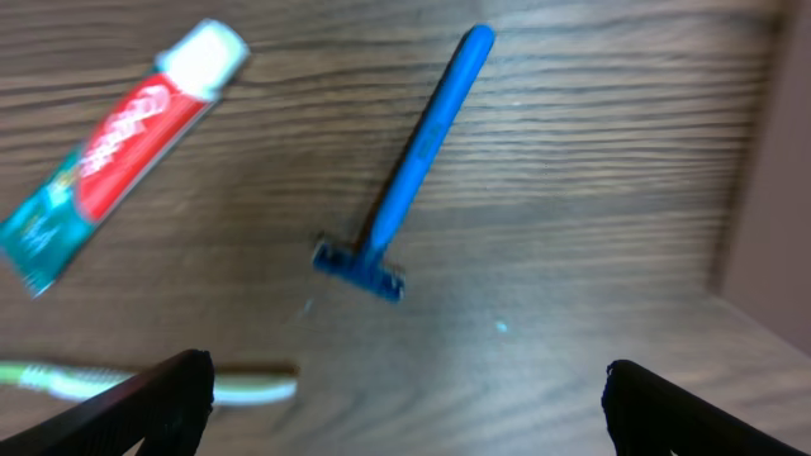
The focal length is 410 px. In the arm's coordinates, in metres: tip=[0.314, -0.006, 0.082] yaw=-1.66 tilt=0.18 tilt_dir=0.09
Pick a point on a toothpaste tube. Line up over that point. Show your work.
Toothpaste tube: at (46, 229)
Going straight down, the gripper lands at: (412, 248)
Gap right in the image ≈ -0.152 m
Gap up in the image ≈ 0.009 m
Image right, in the arm's axes = (cos(yaw), sin(yaw)) = (cos(-1.66), sin(-1.66)) = (-0.089, -0.996)
Image up, in the arm's axes = (-sin(yaw), cos(yaw)) = (0.996, -0.089)
Move = gap right × image right + gap up × image up = -0.152 × (-0.089, -0.996) + 0.009 × (0.996, -0.089) = (0.022, 0.151) m
New position = tip + move = (0.314, -0.006) + (0.022, 0.151) = (0.336, 0.145) m
Distance to move = √(0.022² + 0.151²) = 0.153 m
Lined up to begin with (within 0.02 m)? 0.153 ≥ 0.02, so no
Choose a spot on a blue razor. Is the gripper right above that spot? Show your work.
Blue razor: at (359, 267)
Going straight down, the gripper lands at: (412, 248)
Gap right in the image ≈ -0.022 m
Gap up in the image ≈ -0.005 m
Image right, in the arm's axes = (cos(yaw), sin(yaw)) = (cos(-1.66), sin(-1.66)) = (-0.089, -0.996)
Image up, in the arm's axes = (-sin(yaw), cos(yaw)) = (0.996, -0.089)
Move = gap right × image right + gap up × image up = -0.022 × (-0.089, -0.996) + (-0.005) × (0.996, -0.089) = (-0.003, 0.022) m
New position = tip + move = (0.314, -0.006) + (-0.003, 0.022) = (0.311, 0.016) m
Distance to move = √((-0.003)² + 0.022²) = 0.022 m
Lined up (within 0.02 m)? 0.022 ≥ 0.02, so no
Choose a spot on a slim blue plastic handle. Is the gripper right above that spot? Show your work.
Slim blue plastic handle: at (465, 65)
Going straight down, the gripper lands at: (412, 248)
Gap right in the image ≈ 0.019 m
Gap up in the image ≈ 0.074 m
Image right, in the arm's axes = (cos(yaw), sin(yaw)) = (cos(-1.66), sin(-1.66)) = (-0.089, -0.996)
Image up, in the arm's axes = (-sin(yaw), cos(yaw)) = (0.996, -0.089)
Move = gap right × image right + gap up × image up = 0.019 × (-0.089, -0.996) + 0.074 × (0.996, -0.089) = (0.072, -0.026) m
New position = tip + move = (0.314, -0.006) + (0.072, -0.026) = (0.386, -0.032) m
Distance to move = √(0.072² + (-0.026)²) = 0.077 m
Lined up (within 0.02 m)? 0.077 ≥ 0.02, so no
